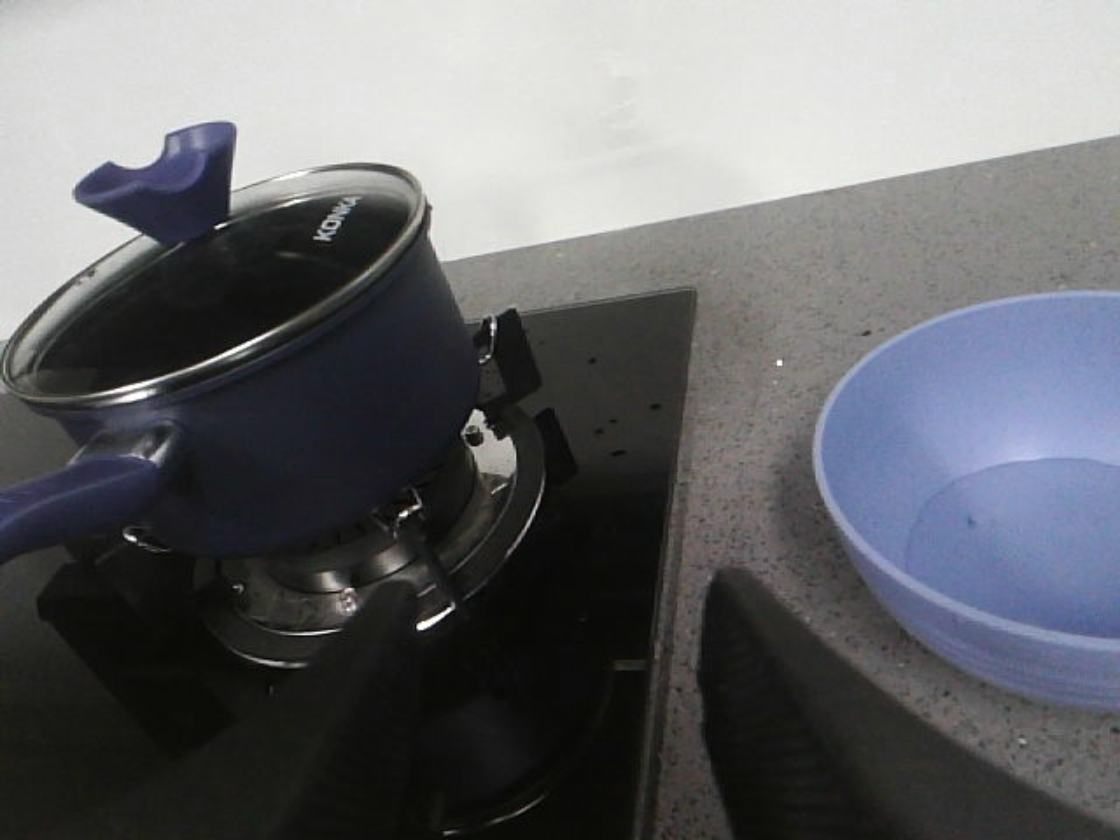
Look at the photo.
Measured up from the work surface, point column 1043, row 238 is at 0.0 cm.
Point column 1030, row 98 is 2.8 cm above the work surface.
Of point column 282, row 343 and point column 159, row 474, point column 159, row 474 is lower.
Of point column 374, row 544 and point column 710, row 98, point column 710, row 98 is higher.
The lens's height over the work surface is 27.0 cm.
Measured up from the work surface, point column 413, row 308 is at 13.4 cm.
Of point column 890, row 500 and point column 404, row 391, point column 890, row 500 is lower.
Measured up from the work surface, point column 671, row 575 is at 0.0 cm.
